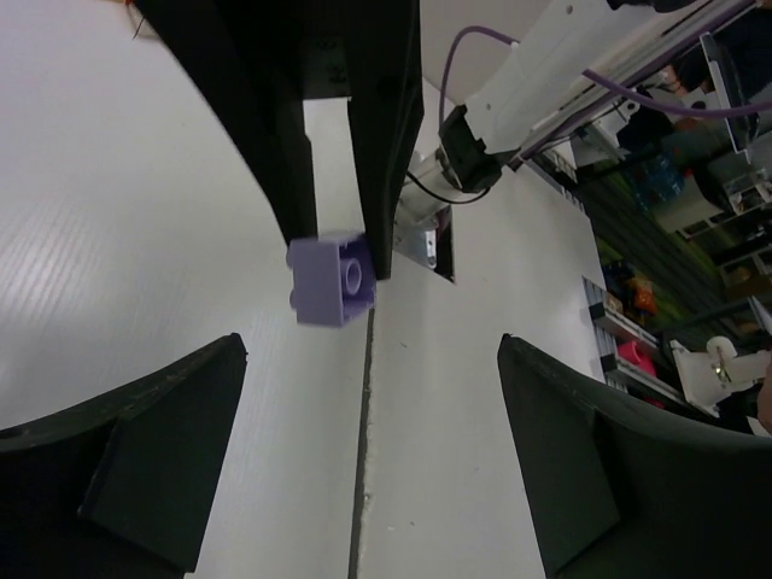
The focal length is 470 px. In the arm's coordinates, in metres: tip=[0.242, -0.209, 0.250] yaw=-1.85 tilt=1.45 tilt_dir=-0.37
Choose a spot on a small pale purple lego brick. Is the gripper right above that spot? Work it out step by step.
Small pale purple lego brick: at (333, 288)
Where the gripper would land: (157, 472)
Offset right in the image ≈ -0.006 m (measured parallel to the ground, though from here the point appears right of the landing spot)
Offset up in the image ≈ 0.026 m
Image right, in the arm's axes = (cos(yaw), sin(yaw)) = (cos(-1.85), sin(-1.85)) = (-0.276, -0.961)
Image up, in the arm's axes = (-sin(yaw), cos(yaw)) = (0.961, -0.276)
Move = offset right × image right + offset up × image up = -0.006 × (-0.276, -0.961) + 0.026 × (0.961, -0.276) = (0.027, -0.001) m
Goal = tip + move = (0.242, -0.209) + (0.027, -0.001) = (0.269, -0.210) m
Length of the move = √(0.027² + (-0.001)²) = 0.027 m
Lined up (within 0.02 m)? 0.027 ≥ 0.02, so no
